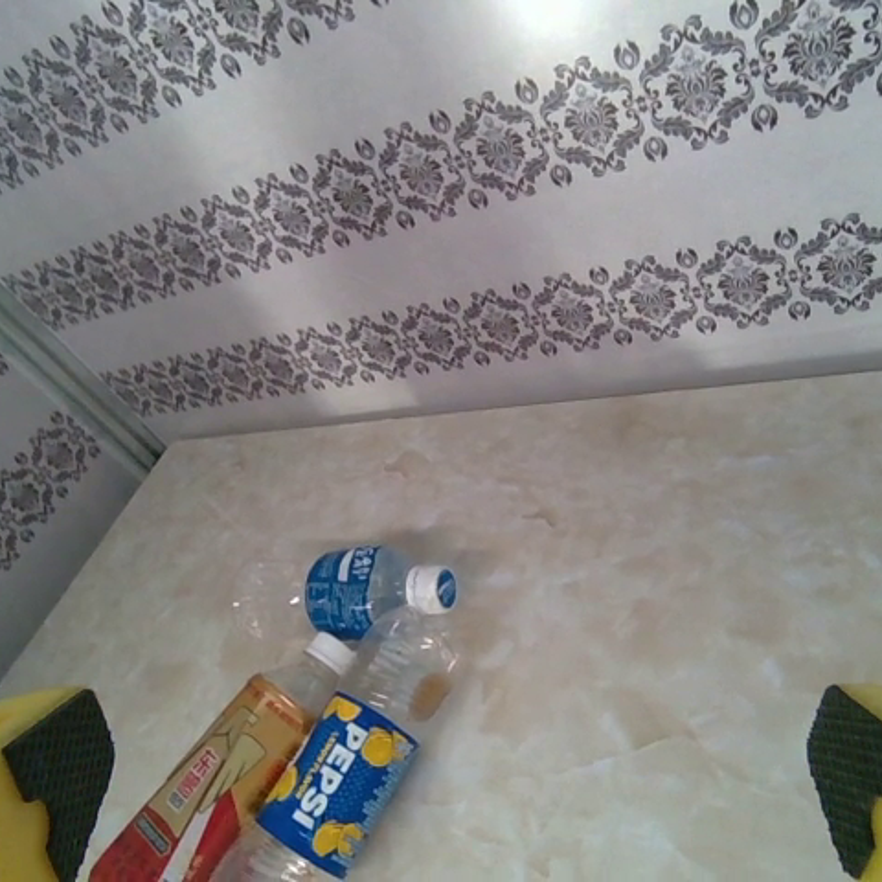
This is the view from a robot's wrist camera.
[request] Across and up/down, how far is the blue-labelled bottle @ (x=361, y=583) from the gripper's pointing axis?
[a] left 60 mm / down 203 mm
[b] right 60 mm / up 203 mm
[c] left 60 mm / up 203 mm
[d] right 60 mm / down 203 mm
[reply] a
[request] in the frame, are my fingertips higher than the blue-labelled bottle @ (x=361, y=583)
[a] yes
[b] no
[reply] b
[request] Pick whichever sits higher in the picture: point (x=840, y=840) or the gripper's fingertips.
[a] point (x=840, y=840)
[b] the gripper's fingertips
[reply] b
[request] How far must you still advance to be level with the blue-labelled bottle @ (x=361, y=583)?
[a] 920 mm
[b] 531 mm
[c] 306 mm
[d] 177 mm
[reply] c
